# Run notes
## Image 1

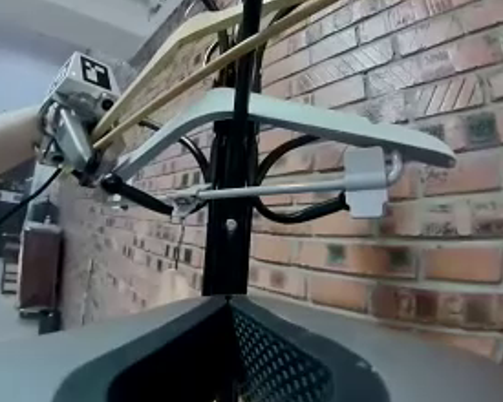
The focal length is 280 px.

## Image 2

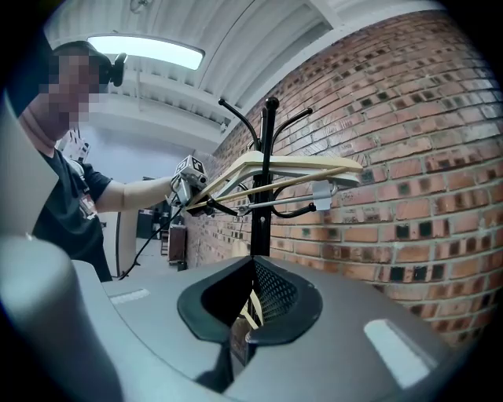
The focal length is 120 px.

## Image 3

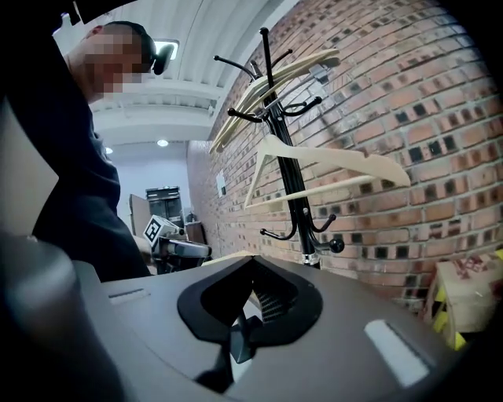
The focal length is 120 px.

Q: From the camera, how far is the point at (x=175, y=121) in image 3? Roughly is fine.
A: Roughly 133 cm
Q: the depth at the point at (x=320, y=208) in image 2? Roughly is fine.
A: Roughly 17 cm
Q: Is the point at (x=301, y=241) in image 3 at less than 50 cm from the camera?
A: Yes
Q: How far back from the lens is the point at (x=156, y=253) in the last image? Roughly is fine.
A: Roughly 23 cm
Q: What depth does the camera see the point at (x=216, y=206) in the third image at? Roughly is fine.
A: Roughly 175 cm
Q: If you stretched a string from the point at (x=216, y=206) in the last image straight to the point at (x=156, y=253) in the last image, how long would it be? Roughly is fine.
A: Roughly 156 cm
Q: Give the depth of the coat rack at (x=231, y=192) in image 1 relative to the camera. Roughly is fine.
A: Roughly 25 cm
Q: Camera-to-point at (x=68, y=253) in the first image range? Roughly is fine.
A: Roughly 244 cm
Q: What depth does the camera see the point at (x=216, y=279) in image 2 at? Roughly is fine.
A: Roughly 6 cm
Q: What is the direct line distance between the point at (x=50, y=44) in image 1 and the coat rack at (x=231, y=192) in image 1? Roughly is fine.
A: Roughly 548 cm
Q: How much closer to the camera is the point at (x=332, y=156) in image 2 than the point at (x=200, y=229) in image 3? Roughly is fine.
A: 249 cm
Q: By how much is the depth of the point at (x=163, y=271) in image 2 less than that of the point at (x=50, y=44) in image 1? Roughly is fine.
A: 157 cm
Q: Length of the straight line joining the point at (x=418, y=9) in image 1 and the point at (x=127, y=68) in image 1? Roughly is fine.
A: Roughly 194 cm
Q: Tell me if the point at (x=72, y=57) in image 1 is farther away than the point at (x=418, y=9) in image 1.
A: No
